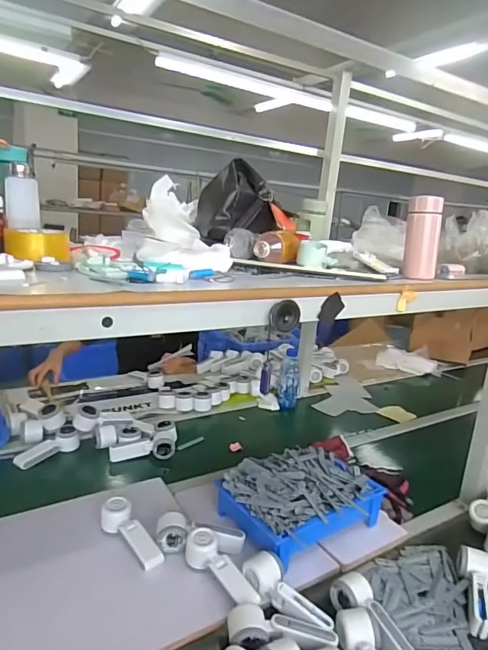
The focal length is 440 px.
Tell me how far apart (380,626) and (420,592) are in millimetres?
153

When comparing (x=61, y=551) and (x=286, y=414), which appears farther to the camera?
(x=286, y=414)

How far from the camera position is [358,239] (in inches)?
45.37

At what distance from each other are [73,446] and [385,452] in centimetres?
140.7

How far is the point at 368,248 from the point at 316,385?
0.68 meters

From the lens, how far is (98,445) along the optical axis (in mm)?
1141

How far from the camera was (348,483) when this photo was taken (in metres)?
0.91

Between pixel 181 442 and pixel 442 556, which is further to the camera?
pixel 181 442

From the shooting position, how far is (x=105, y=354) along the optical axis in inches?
81.01

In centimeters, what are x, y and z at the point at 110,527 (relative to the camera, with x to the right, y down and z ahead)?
(-25.0, 37.8, 83.0)

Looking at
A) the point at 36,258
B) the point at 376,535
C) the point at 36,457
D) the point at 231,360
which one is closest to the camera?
the point at 36,258

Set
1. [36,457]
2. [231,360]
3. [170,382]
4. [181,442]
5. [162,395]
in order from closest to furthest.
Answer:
1. [36,457]
2. [181,442]
3. [162,395]
4. [170,382]
5. [231,360]

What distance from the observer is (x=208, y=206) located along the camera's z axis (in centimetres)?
100.7

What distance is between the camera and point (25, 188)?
0.78 m

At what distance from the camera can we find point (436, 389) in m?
2.00

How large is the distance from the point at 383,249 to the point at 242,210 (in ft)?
1.21

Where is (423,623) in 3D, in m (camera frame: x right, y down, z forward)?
(0.295, 0.491, 0.730)

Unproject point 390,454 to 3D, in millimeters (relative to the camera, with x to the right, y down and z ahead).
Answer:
(654, 576, 1982)

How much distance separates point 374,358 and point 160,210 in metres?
1.28

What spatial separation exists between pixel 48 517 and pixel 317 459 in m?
0.56

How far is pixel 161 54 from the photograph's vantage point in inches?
49.01

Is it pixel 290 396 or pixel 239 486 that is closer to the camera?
pixel 239 486

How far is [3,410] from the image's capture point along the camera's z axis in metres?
1.20
